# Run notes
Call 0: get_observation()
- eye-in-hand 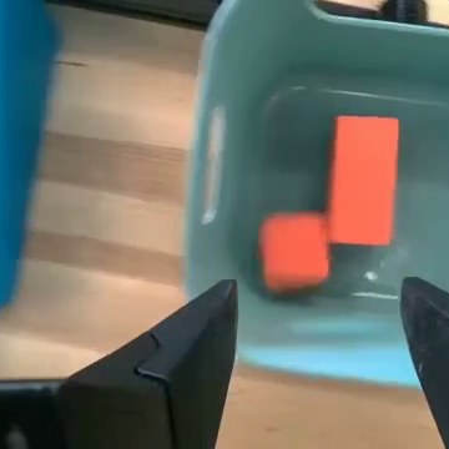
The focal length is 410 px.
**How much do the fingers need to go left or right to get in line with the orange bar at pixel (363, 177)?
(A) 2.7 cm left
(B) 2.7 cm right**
B

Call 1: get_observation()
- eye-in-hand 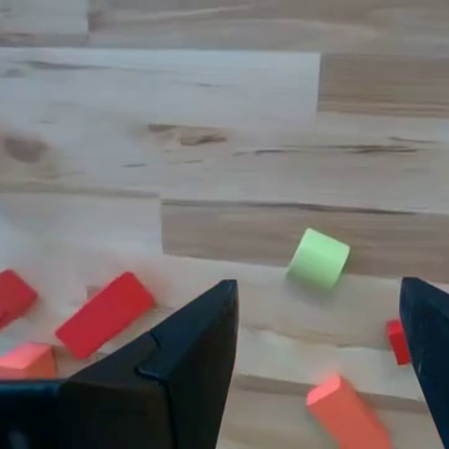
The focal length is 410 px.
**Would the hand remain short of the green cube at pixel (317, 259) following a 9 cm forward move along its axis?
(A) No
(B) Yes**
B

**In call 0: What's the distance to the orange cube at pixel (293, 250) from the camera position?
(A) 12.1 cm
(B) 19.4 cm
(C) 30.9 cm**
B

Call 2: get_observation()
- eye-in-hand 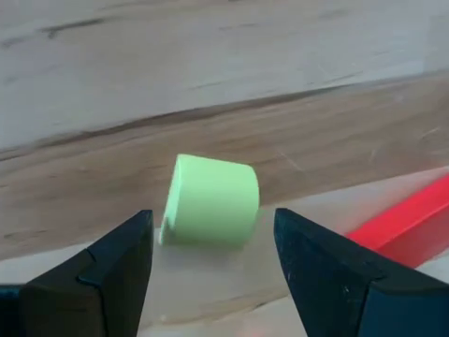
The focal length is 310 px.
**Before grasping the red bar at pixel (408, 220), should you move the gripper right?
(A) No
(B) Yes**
B

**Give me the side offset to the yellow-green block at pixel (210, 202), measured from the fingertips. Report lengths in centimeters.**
0.3 cm left.

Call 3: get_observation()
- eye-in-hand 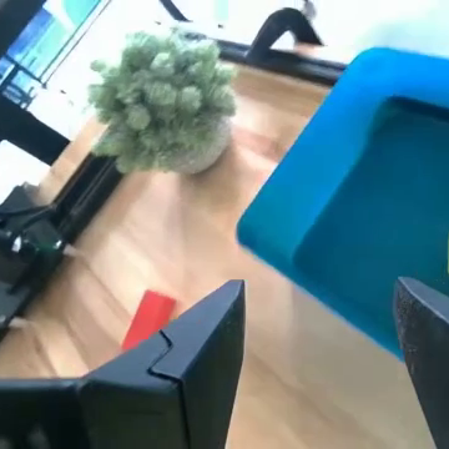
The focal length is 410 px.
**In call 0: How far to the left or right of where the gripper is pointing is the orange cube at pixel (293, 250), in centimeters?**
0.6 cm left.

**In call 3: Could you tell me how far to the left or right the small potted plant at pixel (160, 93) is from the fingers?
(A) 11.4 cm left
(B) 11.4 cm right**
A

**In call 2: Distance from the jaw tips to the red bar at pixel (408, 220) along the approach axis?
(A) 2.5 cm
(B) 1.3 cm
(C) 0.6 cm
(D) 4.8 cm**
A

